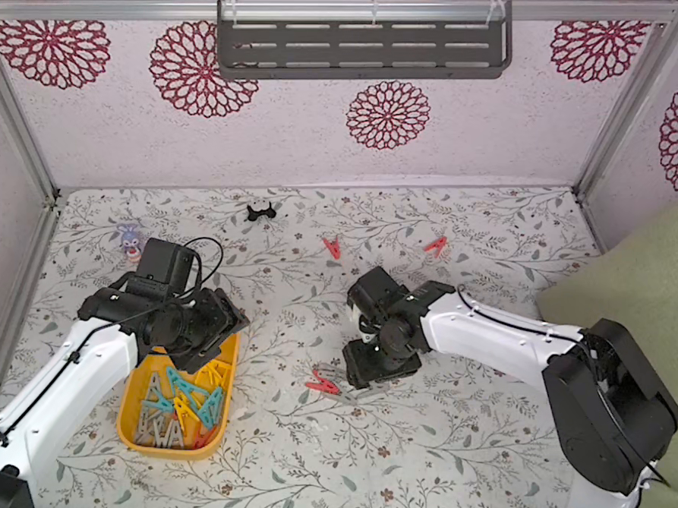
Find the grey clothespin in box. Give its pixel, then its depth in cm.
(158, 427), 88.3 cm
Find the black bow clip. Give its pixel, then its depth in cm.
(270, 212), 119.0 cm
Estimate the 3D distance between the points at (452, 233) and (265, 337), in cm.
44.9
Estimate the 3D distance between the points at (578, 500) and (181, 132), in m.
0.933
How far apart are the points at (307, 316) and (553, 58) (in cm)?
66.7
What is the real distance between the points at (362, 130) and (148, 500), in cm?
79.7
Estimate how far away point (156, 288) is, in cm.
65.2
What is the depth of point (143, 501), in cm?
83.4
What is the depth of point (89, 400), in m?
0.523
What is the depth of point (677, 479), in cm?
73.8
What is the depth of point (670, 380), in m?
0.746
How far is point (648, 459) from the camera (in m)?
0.498
